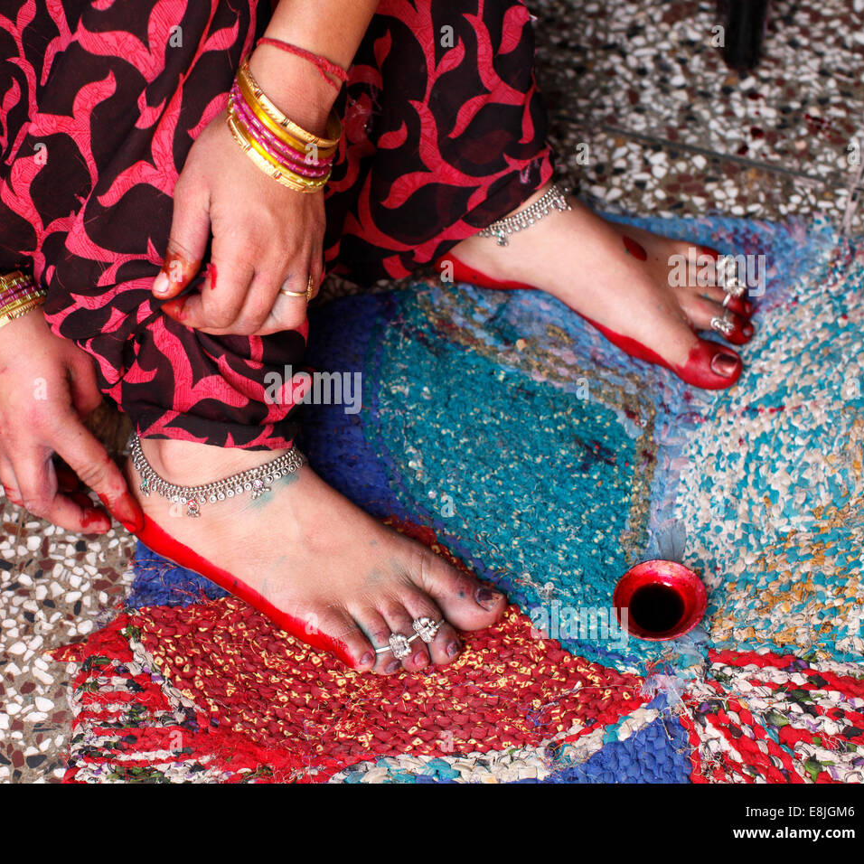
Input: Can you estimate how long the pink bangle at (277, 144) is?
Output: 6 cm
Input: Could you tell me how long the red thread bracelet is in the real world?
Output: 5 cm
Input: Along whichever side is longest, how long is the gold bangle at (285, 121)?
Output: 7 cm
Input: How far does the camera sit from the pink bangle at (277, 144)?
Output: 75 cm
